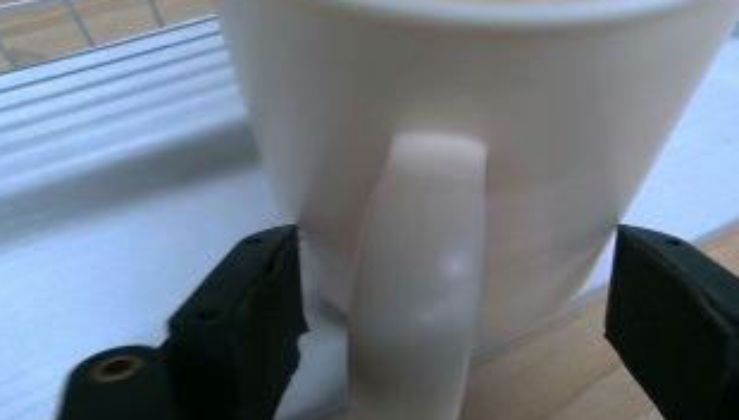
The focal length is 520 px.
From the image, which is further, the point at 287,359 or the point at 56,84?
the point at 56,84

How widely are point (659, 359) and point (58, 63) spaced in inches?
8.02

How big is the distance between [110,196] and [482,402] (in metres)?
0.120

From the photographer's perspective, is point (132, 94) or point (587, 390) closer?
point (587, 390)

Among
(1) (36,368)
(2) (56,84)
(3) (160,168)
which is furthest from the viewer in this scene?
(2) (56,84)

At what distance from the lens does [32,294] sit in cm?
13.9

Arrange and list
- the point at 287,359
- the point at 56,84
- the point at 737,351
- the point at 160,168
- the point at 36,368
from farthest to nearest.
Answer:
the point at 56,84 → the point at 160,168 → the point at 36,368 → the point at 287,359 → the point at 737,351

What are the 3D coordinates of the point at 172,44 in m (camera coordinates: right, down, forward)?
(-0.069, -0.059, 0.192)

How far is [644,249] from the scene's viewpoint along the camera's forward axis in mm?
84

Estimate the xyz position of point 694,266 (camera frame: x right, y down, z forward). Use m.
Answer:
(0.051, 0.009, 0.078)

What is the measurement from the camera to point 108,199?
155mm

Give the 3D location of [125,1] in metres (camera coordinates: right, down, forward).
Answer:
(-0.102, -0.088, 0.229)

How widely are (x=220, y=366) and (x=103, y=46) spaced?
0.537 ft

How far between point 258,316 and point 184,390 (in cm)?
1.4

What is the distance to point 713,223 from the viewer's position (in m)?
0.140

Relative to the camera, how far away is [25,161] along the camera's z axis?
0.165 meters

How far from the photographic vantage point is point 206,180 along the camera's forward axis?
157 millimetres

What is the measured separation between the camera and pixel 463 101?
6.3cm

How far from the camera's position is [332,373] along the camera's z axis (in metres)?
0.124

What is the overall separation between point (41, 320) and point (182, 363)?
87 millimetres

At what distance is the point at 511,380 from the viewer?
0.134 m

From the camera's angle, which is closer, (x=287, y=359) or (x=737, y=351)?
(x=737, y=351)
